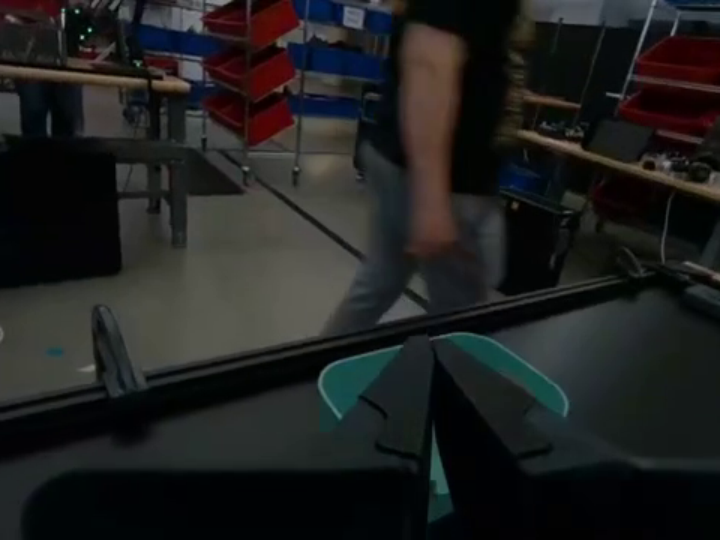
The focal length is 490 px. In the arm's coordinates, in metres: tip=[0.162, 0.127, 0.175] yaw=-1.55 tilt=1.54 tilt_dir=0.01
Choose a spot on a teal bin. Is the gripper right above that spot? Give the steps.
Teal bin: pixel (347, 375)
Going straight down, the gripper lands: below the picture
Error right in the picture ≈ -0.009 m
Error up in the picture ≈ 0.182 m
Picture right, in the arm's axes = (cos(yaw), sin(yaw)) = (cos(-1.55), sin(-1.55)) = (0.021, -1.000)
Picture up, in the arm's axes = (-sin(yaw), cos(yaw)) = (1.000, 0.021)
Move = error right × picture right + error up × picture up = -0.009 × (0.021, -1.000) + 0.182 × (1.000, 0.021) = (0.182, 0.013) m
New position = tip + move = (0.162, 0.127) + (0.182, 0.013) = (0.344, 0.140) m
Length of the move = √(0.182² + 0.013²) = 0.182 m
Lined up (within 0.02 m)? 0.182 ≥ 0.02, so no
